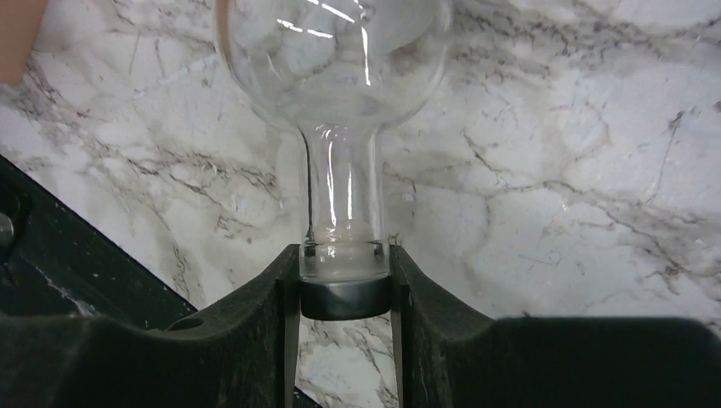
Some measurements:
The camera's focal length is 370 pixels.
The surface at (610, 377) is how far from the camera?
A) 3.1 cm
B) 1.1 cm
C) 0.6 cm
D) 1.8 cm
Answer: A
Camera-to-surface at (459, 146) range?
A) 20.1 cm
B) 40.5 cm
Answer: A
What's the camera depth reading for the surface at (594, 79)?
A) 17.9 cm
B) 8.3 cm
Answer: A
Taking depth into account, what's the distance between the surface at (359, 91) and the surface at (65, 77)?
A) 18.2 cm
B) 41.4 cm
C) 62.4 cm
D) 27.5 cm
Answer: D
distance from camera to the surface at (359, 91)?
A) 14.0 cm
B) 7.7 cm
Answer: A
